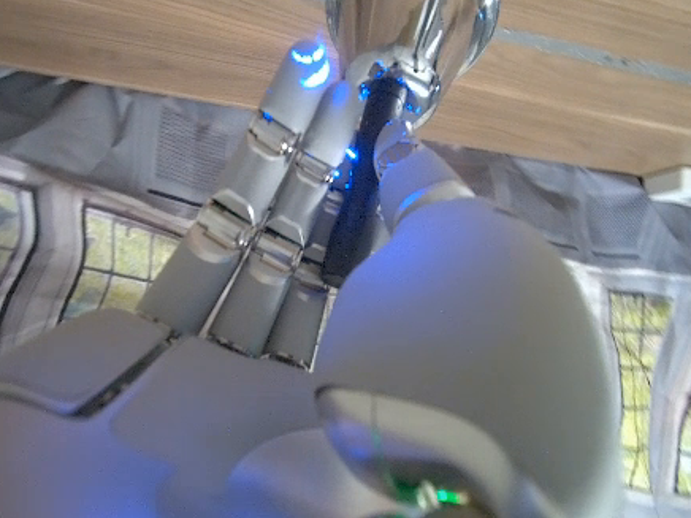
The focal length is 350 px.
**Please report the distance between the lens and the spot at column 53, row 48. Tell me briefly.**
Roughly 43.7 centimetres.

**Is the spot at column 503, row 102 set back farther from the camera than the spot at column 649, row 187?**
nope

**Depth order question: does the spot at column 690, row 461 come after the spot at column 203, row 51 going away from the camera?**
yep

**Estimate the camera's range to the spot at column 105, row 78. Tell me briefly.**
Maybe 50.0 centimetres.

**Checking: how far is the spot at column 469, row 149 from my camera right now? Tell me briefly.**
Roughly 71.3 centimetres.

